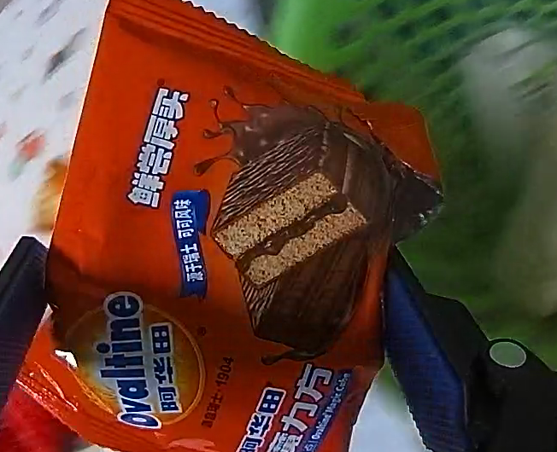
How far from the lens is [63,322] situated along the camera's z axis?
108mm

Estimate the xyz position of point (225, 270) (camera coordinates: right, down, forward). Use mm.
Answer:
(-11, 10, 113)

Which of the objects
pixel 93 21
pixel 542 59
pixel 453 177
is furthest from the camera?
pixel 93 21

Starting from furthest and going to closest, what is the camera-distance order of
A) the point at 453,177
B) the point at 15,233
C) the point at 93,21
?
the point at 93,21 → the point at 15,233 → the point at 453,177

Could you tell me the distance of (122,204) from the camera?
0.110m

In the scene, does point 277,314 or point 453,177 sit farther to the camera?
point 453,177

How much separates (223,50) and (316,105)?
25mm

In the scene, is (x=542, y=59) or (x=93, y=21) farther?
(x=93, y=21)

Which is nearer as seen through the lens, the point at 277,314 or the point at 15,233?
the point at 277,314

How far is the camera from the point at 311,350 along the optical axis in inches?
4.61

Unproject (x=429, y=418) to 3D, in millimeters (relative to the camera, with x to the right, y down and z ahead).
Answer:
(29, 37, 92)

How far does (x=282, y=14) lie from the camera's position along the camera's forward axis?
21.5 centimetres

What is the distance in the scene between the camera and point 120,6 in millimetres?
109

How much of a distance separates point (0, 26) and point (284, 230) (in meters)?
0.549

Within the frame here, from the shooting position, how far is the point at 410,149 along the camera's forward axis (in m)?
0.126

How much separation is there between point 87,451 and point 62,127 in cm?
22.4

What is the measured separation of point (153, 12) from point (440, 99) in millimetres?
211

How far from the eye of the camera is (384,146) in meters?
0.122

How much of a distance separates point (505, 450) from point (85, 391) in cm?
8.9

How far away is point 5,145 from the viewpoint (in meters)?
0.392

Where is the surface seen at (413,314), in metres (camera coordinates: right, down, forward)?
(0.027, 0.018, 0.103)

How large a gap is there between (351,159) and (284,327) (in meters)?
0.040

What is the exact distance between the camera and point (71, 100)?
1.160 feet
